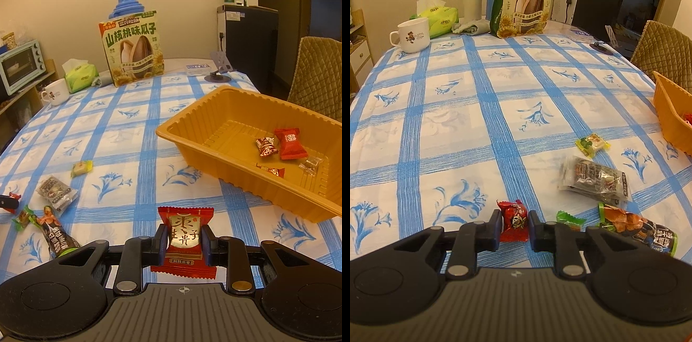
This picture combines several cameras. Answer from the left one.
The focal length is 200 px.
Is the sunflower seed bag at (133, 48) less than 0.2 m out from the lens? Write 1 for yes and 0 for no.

0

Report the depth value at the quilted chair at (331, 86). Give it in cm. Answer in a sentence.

The estimated depth of the quilted chair at (331, 86) from the camera is 51.4 cm.

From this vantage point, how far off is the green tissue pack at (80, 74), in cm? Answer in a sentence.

The depth of the green tissue pack at (80, 74) is 66.4 cm.

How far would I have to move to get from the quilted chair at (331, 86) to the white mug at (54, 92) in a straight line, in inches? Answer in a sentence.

Measured point to point, the quilted chair at (331, 86) and the white mug at (54, 92) are 40.4 in apart.

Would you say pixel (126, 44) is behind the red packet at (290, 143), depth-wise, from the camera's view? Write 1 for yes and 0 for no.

1

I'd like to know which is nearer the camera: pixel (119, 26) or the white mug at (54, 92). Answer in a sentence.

In the comparison between pixel (119, 26) and the white mug at (54, 92), the closer to the camera is pixel (119, 26).

